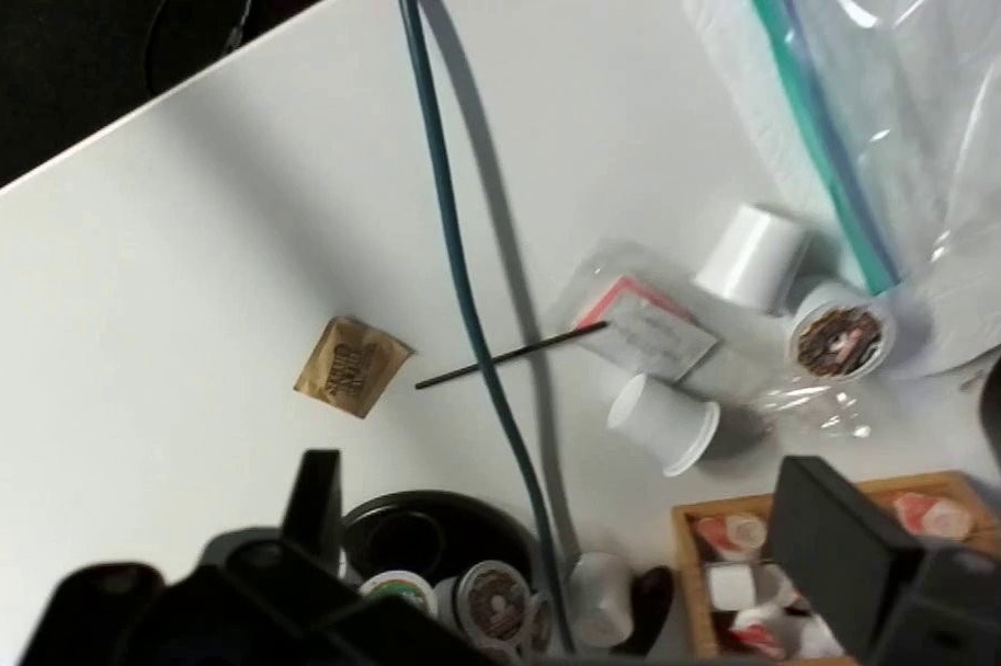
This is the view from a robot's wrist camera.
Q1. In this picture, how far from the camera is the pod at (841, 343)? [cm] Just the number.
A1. 40.0

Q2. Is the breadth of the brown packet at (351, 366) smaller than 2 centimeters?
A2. No

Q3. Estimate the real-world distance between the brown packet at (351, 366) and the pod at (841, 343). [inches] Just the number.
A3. 10.3

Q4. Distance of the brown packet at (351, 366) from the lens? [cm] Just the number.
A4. 48.2

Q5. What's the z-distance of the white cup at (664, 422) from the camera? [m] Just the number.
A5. 0.436

